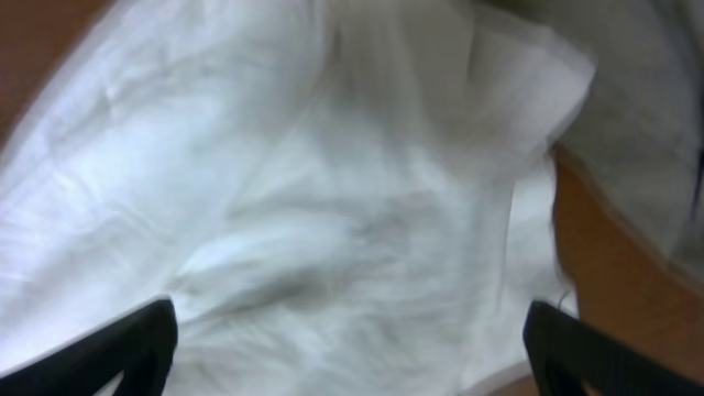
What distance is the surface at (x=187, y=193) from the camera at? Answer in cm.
20.4
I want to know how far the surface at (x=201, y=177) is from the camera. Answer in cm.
20.3
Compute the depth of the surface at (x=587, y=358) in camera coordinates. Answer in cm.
7.1
